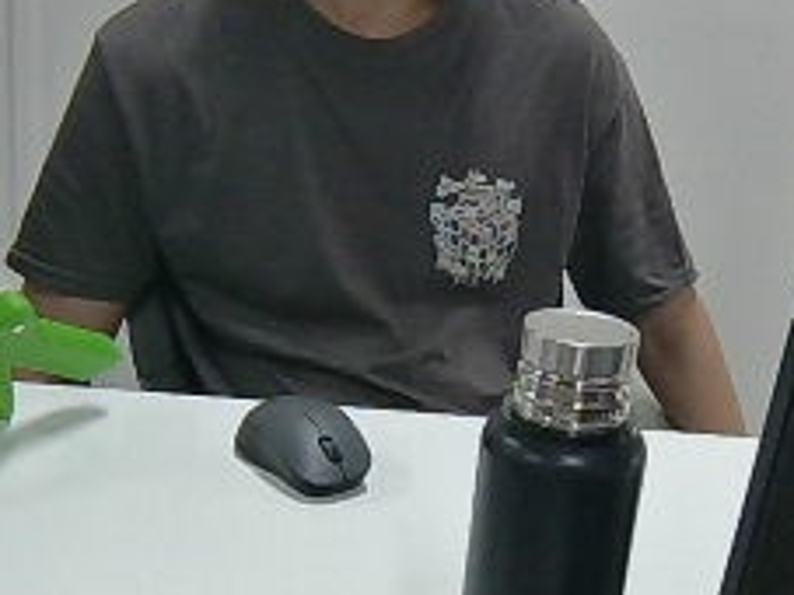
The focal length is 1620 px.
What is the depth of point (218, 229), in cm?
132.4
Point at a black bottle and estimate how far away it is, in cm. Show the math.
Position in the image: (561, 446)
Edge pixels: (470, 555), (623, 574)
Size in the image = sqrt((623 - 470)^2 + (574 - 555)^2) = 154 px
Actual size ≈ 6.5 cm
Depth = focal length * actual size / size in the image = 1620 * 6.5 / 154 = 68.4 cm
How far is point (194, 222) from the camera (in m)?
1.32
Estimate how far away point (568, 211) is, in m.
1.40
